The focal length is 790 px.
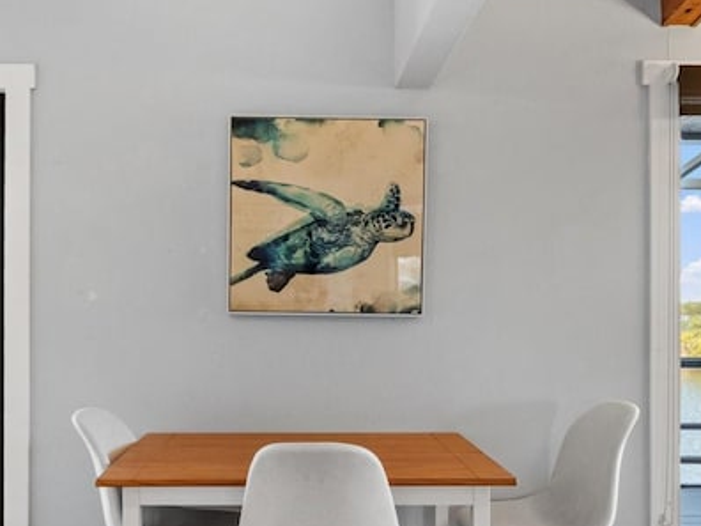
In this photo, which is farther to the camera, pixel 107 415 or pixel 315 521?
pixel 107 415

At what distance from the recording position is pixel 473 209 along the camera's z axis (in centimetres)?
297

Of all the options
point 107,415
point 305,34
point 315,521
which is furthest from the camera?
point 305,34

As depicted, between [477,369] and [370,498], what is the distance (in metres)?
1.08

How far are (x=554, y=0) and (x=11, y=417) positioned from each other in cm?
254

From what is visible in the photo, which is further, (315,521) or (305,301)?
(305,301)

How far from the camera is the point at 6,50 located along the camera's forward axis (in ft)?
9.64

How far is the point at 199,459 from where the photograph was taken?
7.65ft

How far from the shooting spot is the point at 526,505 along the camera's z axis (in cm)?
276

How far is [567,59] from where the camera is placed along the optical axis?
9.88 ft

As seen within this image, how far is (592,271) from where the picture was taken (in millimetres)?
2965

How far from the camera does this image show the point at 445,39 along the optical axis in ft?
8.14

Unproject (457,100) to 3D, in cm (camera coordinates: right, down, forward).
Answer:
(40, -61, 299)

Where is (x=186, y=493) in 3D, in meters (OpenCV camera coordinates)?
(-0.45, 0.63, 2.12)

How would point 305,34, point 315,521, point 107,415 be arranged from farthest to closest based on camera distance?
point 305,34, point 107,415, point 315,521

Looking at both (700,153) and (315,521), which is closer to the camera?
(315,521)

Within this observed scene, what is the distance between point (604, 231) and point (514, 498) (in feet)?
3.45

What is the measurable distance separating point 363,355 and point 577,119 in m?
1.19

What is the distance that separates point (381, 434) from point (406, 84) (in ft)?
4.20

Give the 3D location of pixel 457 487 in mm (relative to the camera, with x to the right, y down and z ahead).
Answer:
(297, 625, 2163)

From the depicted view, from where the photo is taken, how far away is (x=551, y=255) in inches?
117

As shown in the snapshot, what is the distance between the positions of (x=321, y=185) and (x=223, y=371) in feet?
2.54

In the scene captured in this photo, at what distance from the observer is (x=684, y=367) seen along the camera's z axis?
3.06m
